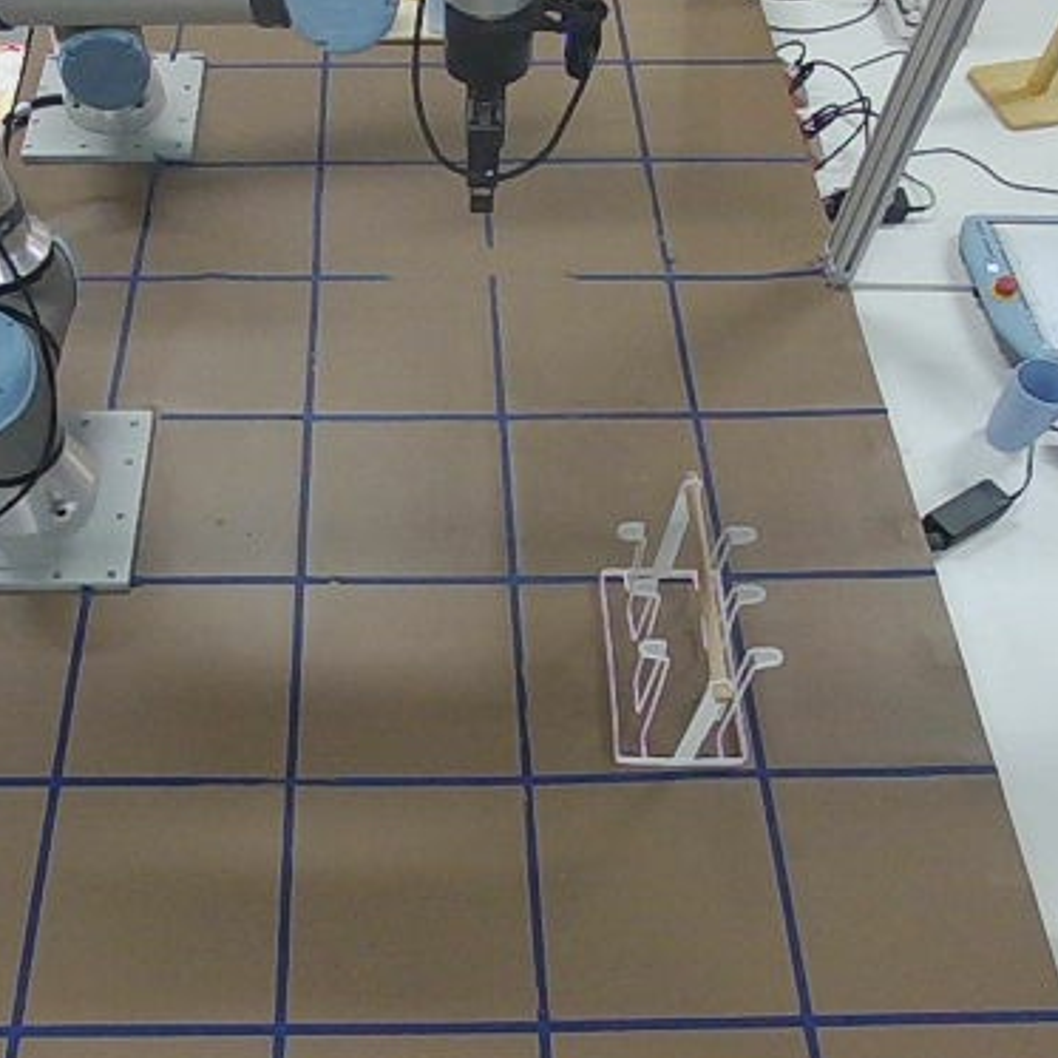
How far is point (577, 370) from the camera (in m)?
1.336
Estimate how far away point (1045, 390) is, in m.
1.308
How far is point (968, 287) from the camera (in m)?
1.491
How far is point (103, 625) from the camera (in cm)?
115.4
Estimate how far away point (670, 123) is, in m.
1.573
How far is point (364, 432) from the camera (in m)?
1.287
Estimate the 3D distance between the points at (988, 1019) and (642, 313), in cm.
91.1
